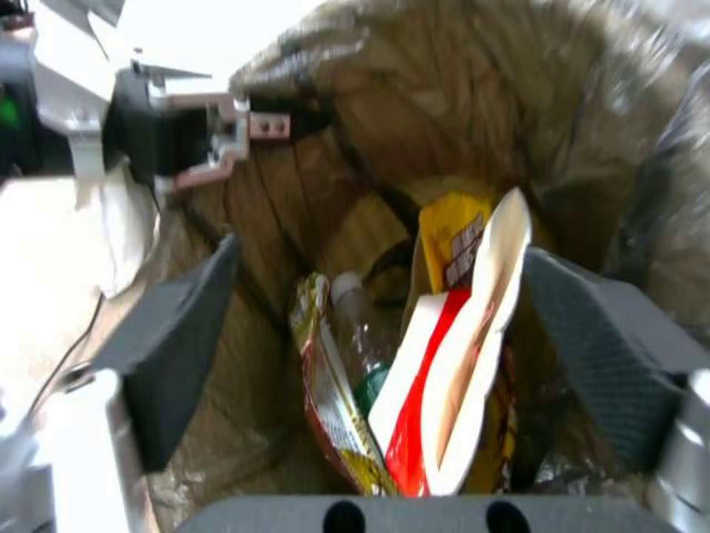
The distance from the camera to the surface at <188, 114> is 21.2 cm.
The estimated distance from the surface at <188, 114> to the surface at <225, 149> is 2.6 cm.
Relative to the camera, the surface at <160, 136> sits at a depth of 20.4 cm.
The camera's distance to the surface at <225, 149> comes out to 22.9 cm.
